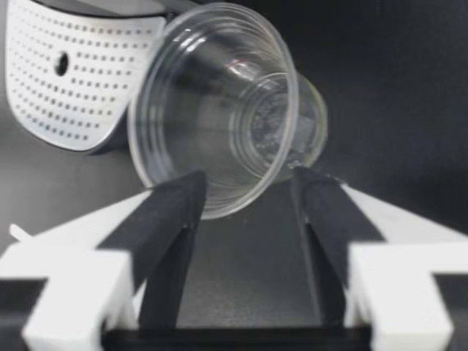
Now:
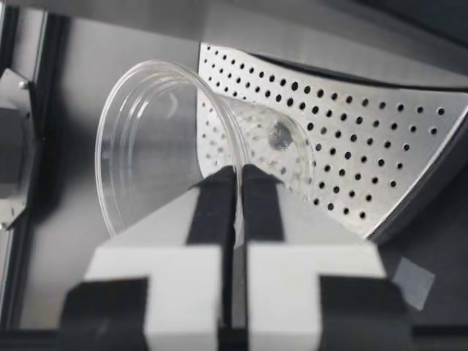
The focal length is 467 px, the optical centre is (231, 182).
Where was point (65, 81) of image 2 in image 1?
out of view
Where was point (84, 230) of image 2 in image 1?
out of view
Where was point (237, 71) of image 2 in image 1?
[26, 16]
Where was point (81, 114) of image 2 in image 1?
out of view
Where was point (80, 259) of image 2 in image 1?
out of view
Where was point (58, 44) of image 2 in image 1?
out of view
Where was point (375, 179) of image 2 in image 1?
[114, 86]
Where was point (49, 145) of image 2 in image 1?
out of view
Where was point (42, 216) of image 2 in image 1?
out of view
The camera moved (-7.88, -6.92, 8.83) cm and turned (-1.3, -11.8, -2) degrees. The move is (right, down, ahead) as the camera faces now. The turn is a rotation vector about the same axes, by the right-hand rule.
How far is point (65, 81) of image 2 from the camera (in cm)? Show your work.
Match in image 1: out of view, so can't triangulate
Depth by eye ≈ 54.7 cm
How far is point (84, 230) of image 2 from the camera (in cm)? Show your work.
Match in image 1: out of view, so can't triangulate
Depth by eye ≈ 48.7 cm
